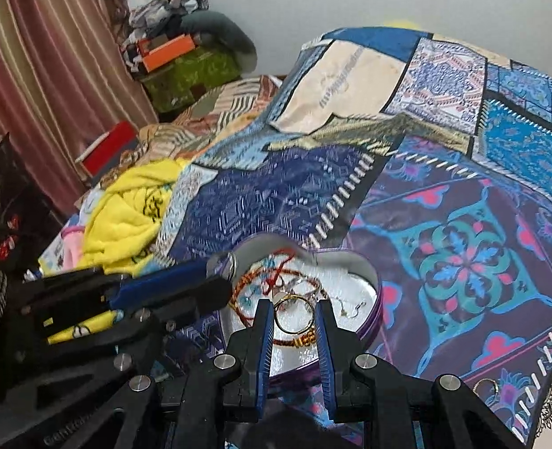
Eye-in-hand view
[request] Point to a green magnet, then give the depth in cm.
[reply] I can't see the green magnet here.
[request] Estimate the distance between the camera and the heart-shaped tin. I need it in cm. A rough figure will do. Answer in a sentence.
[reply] The depth is 15 centimeters.
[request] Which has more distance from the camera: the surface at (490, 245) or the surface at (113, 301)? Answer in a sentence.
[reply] I'd go with the surface at (490, 245).
